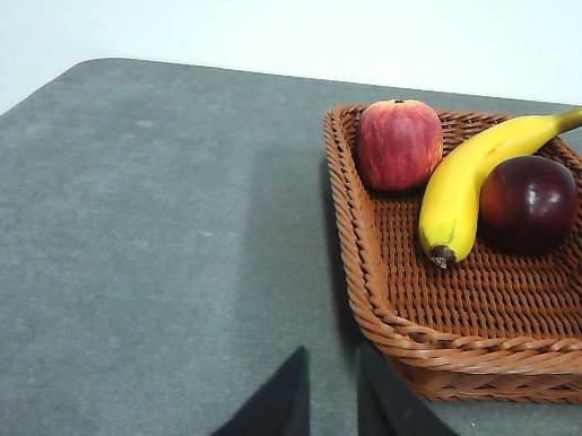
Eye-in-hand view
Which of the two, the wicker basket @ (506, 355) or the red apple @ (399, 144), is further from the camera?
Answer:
The red apple lies farther out.
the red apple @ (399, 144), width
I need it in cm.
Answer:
My estimate is 6.6 centimetres.
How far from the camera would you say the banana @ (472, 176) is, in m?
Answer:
That's 0.368 metres.
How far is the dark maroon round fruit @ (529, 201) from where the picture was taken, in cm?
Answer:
Its depth is about 33.4 centimetres.
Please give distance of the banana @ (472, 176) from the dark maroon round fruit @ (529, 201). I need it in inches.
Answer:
roughly 1.9 inches
